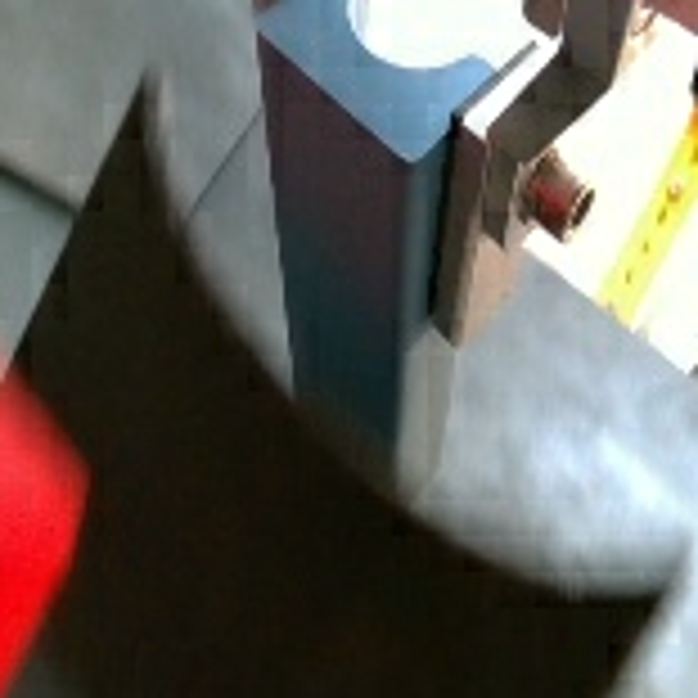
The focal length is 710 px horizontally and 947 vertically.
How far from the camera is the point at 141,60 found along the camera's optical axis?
0.441m

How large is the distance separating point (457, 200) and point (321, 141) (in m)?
0.026

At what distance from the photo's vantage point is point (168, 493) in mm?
123

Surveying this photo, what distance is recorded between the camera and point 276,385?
11.6cm

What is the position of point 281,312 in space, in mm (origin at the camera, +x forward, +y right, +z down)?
(419, -40, -16)

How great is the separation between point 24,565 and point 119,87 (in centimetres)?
40.5

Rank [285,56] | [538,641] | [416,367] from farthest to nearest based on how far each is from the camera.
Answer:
[416,367] → [285,56] → [538,641]

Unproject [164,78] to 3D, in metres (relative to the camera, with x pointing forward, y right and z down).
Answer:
(0.457, -0.120, -0.131)

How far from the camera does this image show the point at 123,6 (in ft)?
1.414

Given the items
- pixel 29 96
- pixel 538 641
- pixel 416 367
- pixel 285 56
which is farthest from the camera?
pixel 29 96

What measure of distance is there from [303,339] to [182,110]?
1.123 ft

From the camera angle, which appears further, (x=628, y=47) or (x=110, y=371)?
(x=110, y=371)

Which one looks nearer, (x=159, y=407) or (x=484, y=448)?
(x=159, y=407)

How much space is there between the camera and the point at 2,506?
52 mm

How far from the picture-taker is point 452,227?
0.116m

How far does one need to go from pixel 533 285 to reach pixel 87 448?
14.31 inches

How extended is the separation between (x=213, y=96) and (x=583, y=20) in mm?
437

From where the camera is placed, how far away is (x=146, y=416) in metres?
0.128

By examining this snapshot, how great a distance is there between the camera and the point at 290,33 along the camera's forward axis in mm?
122

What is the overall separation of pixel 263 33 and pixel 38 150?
28.3cm

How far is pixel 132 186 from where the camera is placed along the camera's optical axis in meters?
0.139

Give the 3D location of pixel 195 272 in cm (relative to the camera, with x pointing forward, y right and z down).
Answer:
(12.8, -2.8, -1.0)
